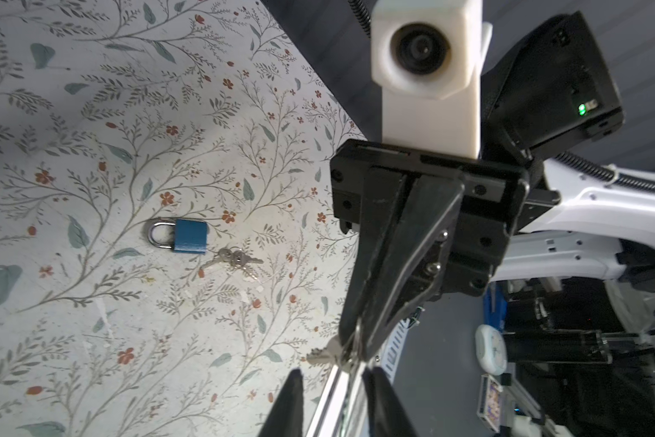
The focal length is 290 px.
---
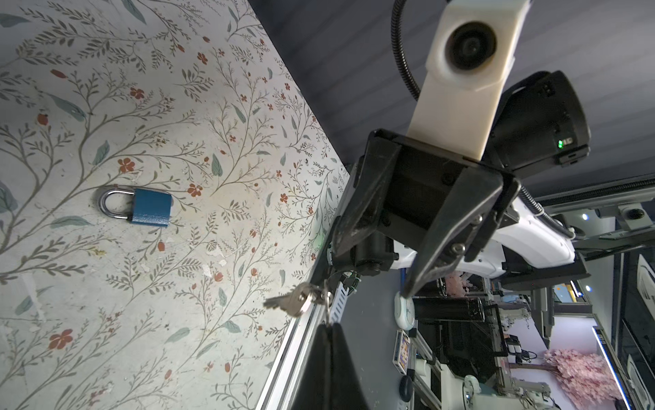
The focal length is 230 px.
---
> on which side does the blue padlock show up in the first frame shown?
left
